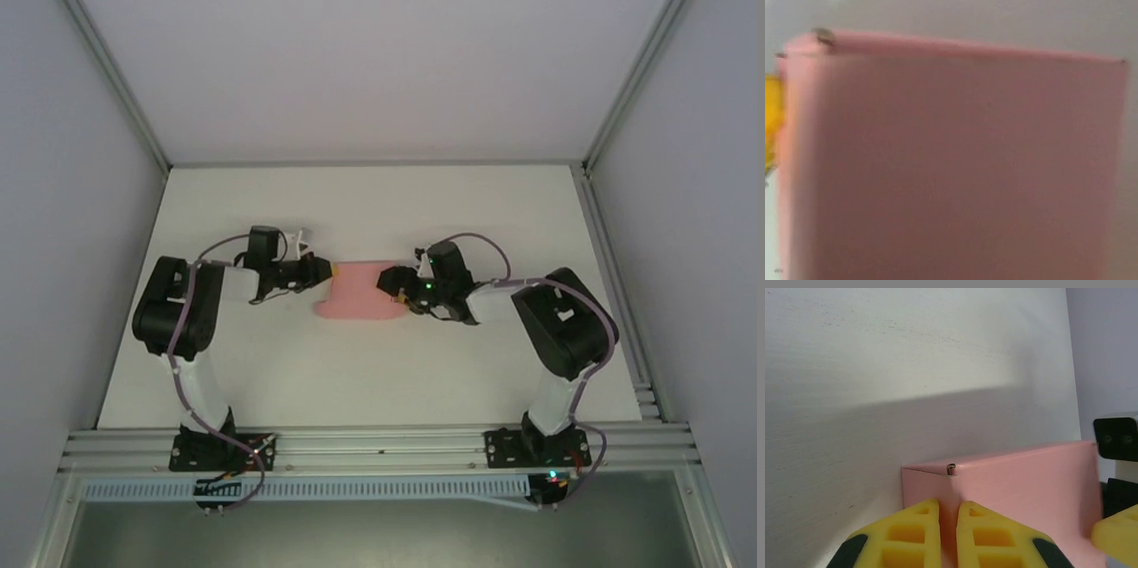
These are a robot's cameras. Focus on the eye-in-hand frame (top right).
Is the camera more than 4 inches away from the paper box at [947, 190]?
No
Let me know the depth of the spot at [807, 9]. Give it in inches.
10 inches
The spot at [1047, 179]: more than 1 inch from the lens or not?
Yes
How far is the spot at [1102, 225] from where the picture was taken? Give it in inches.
3 inches
